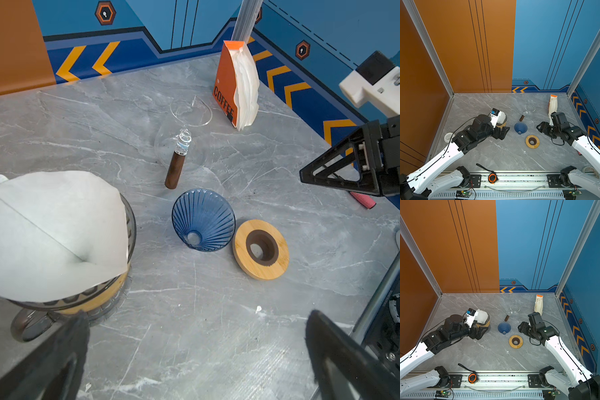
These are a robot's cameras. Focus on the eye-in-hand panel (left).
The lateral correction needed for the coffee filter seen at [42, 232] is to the left.
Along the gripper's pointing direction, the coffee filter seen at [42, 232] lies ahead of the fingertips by 0.109 metres.
